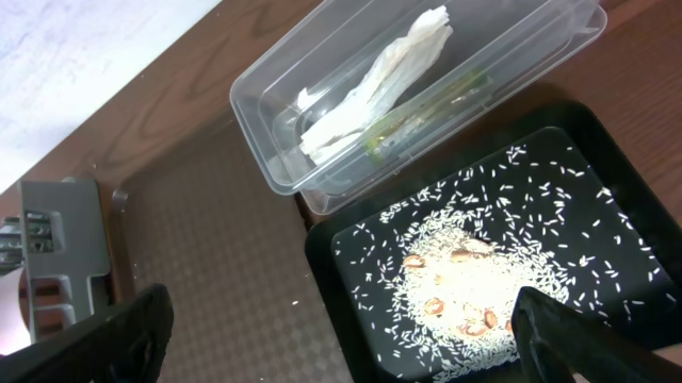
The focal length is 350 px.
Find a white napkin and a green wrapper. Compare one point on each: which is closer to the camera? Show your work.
White napkin: at (373, 85), depth: about 35.7 cm
Green wrapper: at (421, 111), depth: about 31.8 cm
Comparison: 31.8 < 35.7
Closer: green wrapper
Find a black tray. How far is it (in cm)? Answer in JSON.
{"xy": [597, 150], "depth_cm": 27.5}
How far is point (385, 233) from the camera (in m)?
0.347
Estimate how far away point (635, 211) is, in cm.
26.3
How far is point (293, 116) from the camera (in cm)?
38.9
